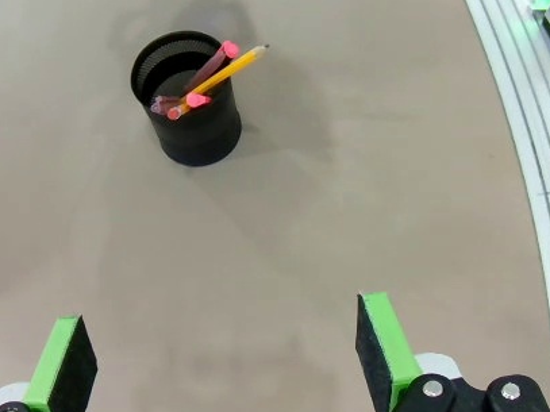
> Camera-to-pen holder seen at (187, 100) range?
1. 13.7 in 2. 7.1 in
1. 13.7 in
> Camera distance of the spot at pixel (492, 87)?
1. 38.0 in 2. 18.9 in
2. 18.9 in
> Measure the yellow pencil seen at (229, 72) to the pen holder seen at (187, 100), straight line.
1. 1.5 in 2. 0.9 in 3. 2.4 in
1. 1.5 in
> How far away does the spot at pixel (437, 395) sit from the point where this was shot?
1. 3.8 in 2. 6.2 in 3. 16.2 in 4. 10.0 in
1. 3.8 in
> I want to know how far the spot at pixel (291, 393) is from the spot at pixel (302, 37).
1. 14.0 in 2. 9.5 in 3. 20.6 in 4. 6.4 in
1. 14.0 in
> Quick one: depth of the yellow pencil seen at (229, 72)?
1. 3.9 in 2. 13.7 in 3. 6.0 in 4. 9.0 in
2. 13.7 in
> Tell which is farther away: the spot at pixel (454, 262) or the spot at pixel (547, 227).
1. the spot at pixel (454, 262) 2. the spot at pixel (547, 227)
2. the spot at pixel (547, 227)
> Work out how far the spot at pixel (530, 112) is from the camera's viewpoint.
1. 48.9 in 2. 24.3 in
2. 24.3 in
